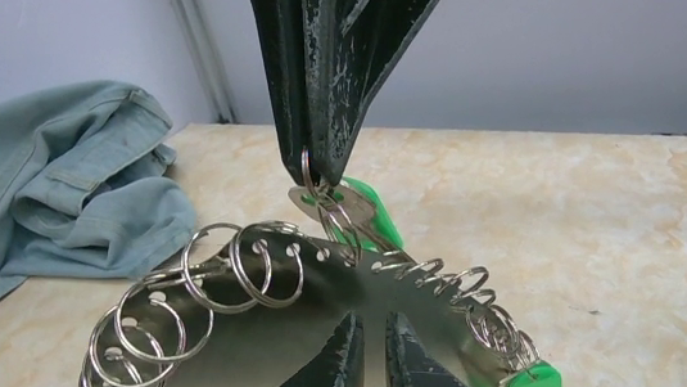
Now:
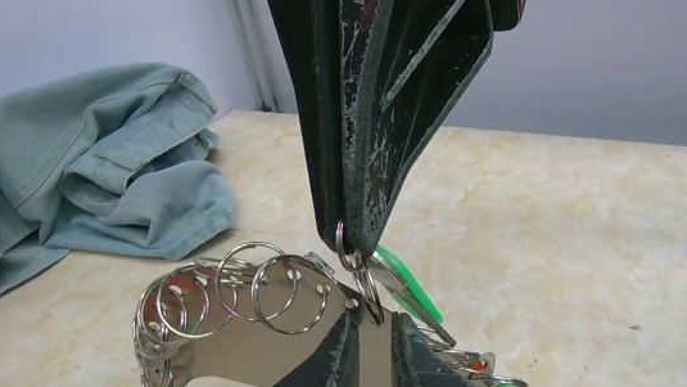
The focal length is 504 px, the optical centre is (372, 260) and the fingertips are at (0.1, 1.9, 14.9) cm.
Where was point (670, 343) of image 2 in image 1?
[628, 325]
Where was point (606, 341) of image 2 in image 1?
[568, 327]
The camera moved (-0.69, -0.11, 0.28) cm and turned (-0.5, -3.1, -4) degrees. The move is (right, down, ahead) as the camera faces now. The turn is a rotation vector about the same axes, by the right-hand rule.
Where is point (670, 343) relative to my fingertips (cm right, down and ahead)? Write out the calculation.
Match in image 1: (628, 325)
Lens distortion: small, but the parallax is too slight for a reliable depth
Depth by eye ≈ 32.8 cm
Right of the camera ≈ 19.7 cm
Down from the camera ≈ 5.5 cm
From the fingertips = (right, down, depth) − fingertips = (19.7, 5.5, 32.8) − (0.1, 1.9, 14.9) = (19.6, 3.6, 17.9) cm
Between the fingers? no
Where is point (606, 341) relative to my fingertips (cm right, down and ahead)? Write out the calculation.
Match in image 1: (568, 327)
Lens distortion: small, but the parallax is too slight for a reliable depth
Depth by eye ≈ 33.7 cm
Right of the camera ≈ 15.8 cm
Down from the camera ≈ 5.4 cm
From the fingertips = (right, down, depth) − fingertips = (15.8, 5.4, 33.7) − (0.1, 1.9, 14.9) = (15.7, 3.5, 18.8) cm
Between the fingers? no
